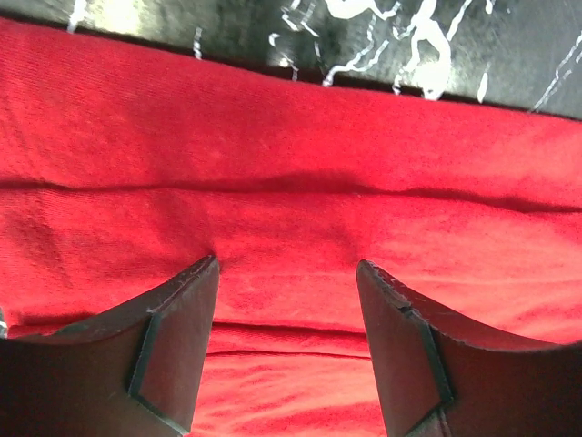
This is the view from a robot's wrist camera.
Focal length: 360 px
(1) depth from camera for point (197, 28)
(in cm) Reply in plain English.
Solution: Approximately 10.6 cm.
(2) Give me the range from the camera to point (322, 301). (in cm) Reply in plain English.
Solution: Estimated at 18.2 cm.
(3) Looking at this photo, what's the depth of point (418, 312)? (in cm) Reply in plain English.
Solution: Depth: 8.8 cm.
(4) In this image, is point (88, 246) over 7 cm away from the camera?
Solution: yes
(5) Give me the depth of point (480, 316). (in cm) Reply in plain English.
Solution: Point (480, 316) sits about 21.2 cm away.
(6) Estimate how far from the lens point (361, 276) is. (in cm) Reply in plain English.
Solution: 14.5 cm.
